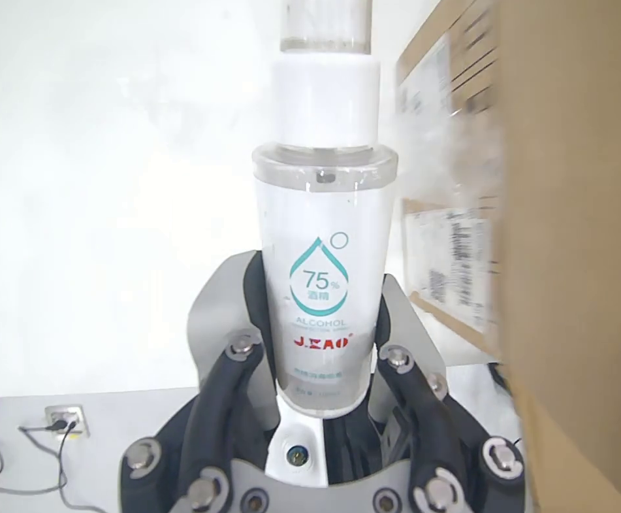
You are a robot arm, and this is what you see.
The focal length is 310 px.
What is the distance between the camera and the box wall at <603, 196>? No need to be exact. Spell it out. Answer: Ten centimetres.
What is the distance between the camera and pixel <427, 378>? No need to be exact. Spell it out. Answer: Nine centimetres.
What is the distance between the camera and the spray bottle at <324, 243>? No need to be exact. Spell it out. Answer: Nine centimetres.
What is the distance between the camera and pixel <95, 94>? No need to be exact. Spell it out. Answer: Twenty-nine centimetres.
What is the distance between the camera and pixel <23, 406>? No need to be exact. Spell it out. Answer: Ninety-two centimetres.
